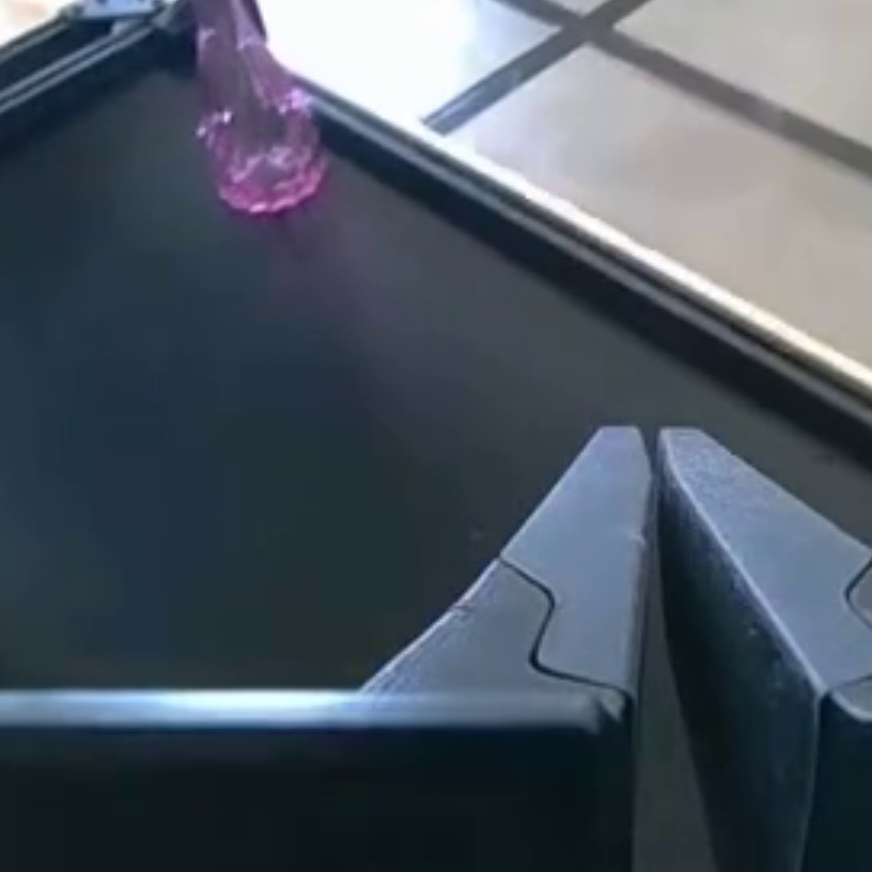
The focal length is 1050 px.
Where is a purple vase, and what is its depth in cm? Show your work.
Location: (261, 136)
Edges: (203, 102), (289, 77)
Apparent span = sqrt((289 - 203)^2 + (102 - 77)^2) = 90 px
Actual span: about 4.9 cm
Depth = focal length * actual span / apparent span = 1050 * 4.9 / 90 = 57.2 cm
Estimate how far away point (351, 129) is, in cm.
63.7
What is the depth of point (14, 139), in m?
0.666
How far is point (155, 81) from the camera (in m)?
0.705
